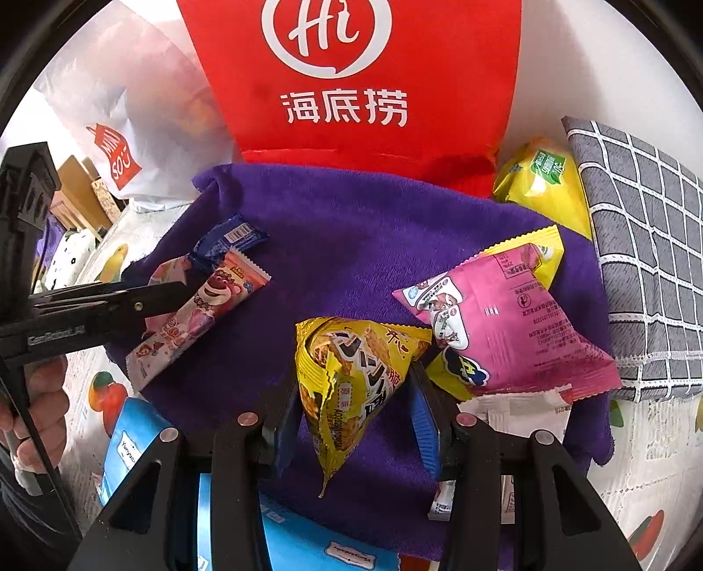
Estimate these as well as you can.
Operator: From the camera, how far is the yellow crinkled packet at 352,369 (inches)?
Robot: 3.3 in
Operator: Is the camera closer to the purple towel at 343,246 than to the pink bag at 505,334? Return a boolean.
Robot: false
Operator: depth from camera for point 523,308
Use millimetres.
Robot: 91 mm
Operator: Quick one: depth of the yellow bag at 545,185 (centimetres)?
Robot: 15.4 cm
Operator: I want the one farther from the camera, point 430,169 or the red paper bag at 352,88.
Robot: point 430,169
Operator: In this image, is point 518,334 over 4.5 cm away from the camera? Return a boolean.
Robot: true
